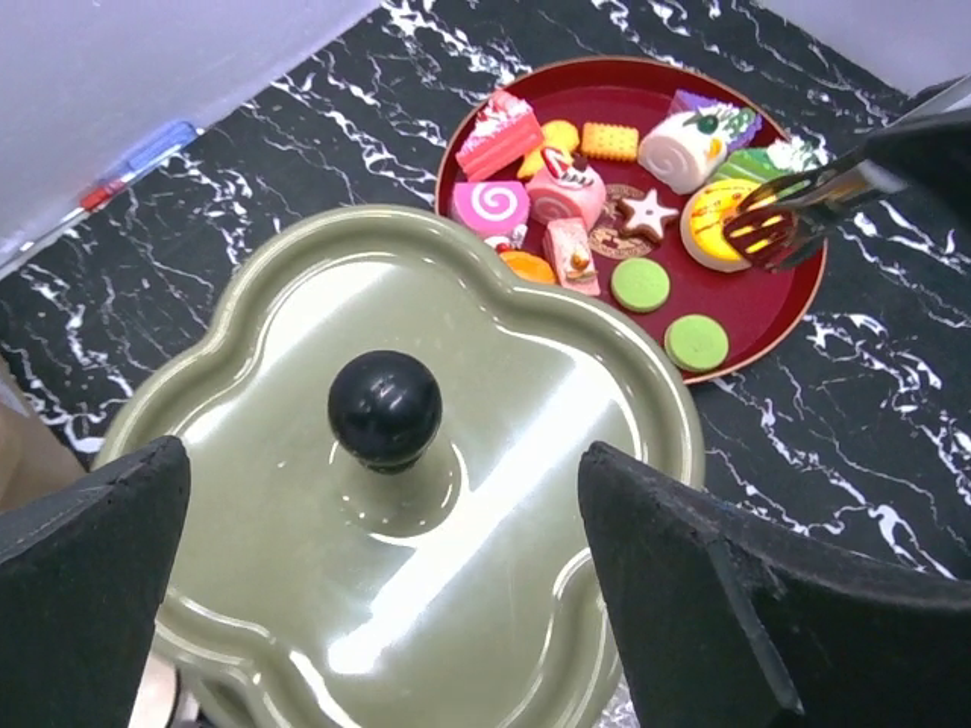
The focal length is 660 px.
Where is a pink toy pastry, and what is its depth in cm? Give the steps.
Pixel: (504, 137)
Edge pixels: (455, 157), (531, 110)
Size in the image = √((531 - 455)² + (157 - 110)²) = 89 px
Actual size ≈ 7.0 cm
Depth = focal length × actual size / size in the image = 660 × 7.0 / 89 = 51.9 cm
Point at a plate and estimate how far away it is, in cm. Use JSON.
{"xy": [615, 90], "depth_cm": 58.0}
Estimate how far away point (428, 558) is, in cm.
21.5
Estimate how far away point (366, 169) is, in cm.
56.6
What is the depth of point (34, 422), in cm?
45.0
